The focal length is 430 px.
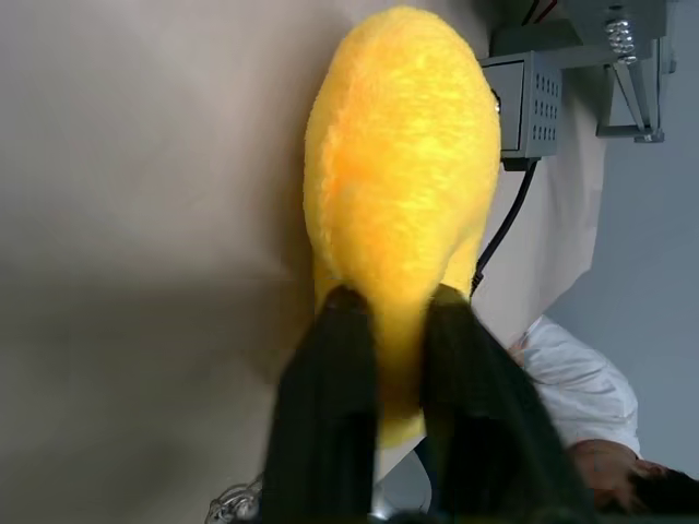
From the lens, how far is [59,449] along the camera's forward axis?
7.5 centimetres

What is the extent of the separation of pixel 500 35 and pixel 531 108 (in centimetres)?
5.1

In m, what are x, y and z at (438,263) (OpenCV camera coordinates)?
(0.016, 0.000, 0.080)

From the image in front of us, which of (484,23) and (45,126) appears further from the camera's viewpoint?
(484,23)

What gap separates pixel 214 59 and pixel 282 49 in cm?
1.8

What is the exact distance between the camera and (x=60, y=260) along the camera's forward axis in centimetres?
7.0

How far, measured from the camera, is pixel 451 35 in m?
0.089

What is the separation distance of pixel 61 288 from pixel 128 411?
0.028m

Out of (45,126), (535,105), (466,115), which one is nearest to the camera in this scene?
(45,126)

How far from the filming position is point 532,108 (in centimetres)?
17.5

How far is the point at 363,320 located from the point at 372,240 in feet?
0.047

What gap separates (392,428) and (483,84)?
0.076m

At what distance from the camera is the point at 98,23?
0.223 feet

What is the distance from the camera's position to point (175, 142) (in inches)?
3.19

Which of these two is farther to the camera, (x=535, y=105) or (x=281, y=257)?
(x=535, y=105)

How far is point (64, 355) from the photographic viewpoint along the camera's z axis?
7.3 cm

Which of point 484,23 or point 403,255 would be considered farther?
point 484,23

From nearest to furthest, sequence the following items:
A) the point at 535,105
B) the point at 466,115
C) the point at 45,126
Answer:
the point at 45,126, the point at 466,115, the point at 535,105

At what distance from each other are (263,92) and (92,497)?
88 mm

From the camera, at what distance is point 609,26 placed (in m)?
0.167

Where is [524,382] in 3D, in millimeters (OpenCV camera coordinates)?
(27, 19, 67)

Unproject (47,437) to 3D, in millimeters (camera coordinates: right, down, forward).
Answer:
(-52, 30, 73)

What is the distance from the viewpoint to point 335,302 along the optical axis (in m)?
0.077
